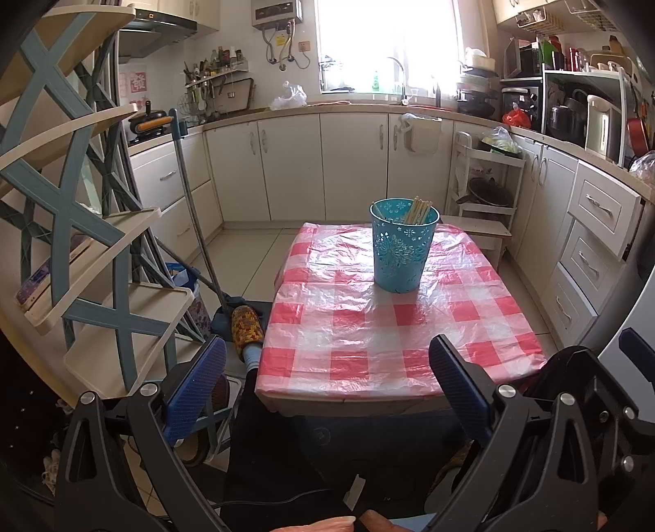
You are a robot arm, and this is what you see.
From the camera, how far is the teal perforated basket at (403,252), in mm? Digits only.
431
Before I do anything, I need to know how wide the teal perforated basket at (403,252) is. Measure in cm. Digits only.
11.1
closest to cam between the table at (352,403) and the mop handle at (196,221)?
table
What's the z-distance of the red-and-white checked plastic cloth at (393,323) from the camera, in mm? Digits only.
427
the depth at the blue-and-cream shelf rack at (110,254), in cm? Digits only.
21.9
